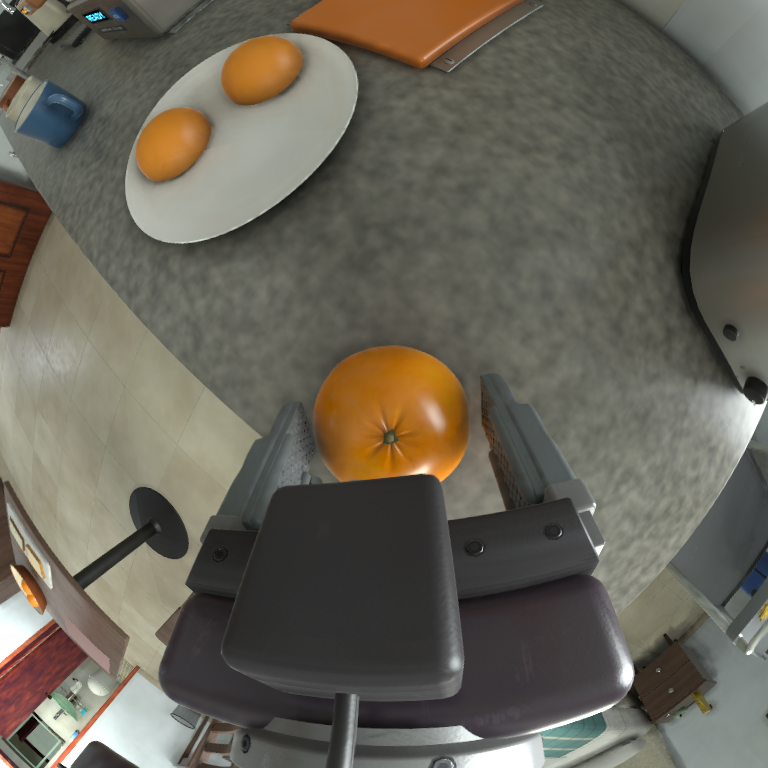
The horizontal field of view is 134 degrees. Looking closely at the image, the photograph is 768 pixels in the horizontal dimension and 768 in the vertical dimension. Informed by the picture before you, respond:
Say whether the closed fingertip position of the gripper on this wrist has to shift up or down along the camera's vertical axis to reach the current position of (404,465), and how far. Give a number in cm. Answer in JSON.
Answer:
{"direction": "down", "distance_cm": 1.8}

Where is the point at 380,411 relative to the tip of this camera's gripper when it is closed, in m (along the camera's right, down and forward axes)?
(-0.006, -0.003, -0.033)

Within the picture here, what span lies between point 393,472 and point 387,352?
0.050 metres

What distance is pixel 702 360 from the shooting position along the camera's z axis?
0.168 meters

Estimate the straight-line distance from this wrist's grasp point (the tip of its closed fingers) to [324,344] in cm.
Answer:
6.5

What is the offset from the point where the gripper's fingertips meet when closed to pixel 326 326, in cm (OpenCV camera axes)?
(-3.9, -4.8, 3.4)

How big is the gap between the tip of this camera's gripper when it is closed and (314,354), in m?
0.067

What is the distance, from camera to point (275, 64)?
141mm

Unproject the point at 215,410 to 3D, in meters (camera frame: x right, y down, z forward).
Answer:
(-0.674, 0.106, 1.188)

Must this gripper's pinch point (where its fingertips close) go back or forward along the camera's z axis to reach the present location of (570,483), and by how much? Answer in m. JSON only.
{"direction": "back", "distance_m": 0.079}

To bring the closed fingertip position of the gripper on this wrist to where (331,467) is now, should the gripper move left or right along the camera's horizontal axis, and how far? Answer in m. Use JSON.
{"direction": "left", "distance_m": 0.027}

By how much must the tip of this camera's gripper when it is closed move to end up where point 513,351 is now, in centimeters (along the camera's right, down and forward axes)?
(7.2, -3.3, 2.5)

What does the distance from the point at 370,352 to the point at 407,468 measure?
0.052m

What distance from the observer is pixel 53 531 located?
1522 millimetres

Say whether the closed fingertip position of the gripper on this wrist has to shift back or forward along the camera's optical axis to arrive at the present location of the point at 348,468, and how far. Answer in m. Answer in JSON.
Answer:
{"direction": "back", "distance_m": 0.028}

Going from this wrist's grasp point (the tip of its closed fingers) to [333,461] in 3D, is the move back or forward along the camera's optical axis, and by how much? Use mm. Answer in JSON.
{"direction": "back", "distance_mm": 24}

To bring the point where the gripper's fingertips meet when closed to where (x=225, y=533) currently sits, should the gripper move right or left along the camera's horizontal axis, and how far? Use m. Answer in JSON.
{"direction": "left", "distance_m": 0.047}

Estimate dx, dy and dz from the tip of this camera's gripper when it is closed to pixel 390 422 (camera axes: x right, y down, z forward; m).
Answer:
(-0.002, 0.001, -0.034)

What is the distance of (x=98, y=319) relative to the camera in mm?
1207

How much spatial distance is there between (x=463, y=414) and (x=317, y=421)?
0.207ft
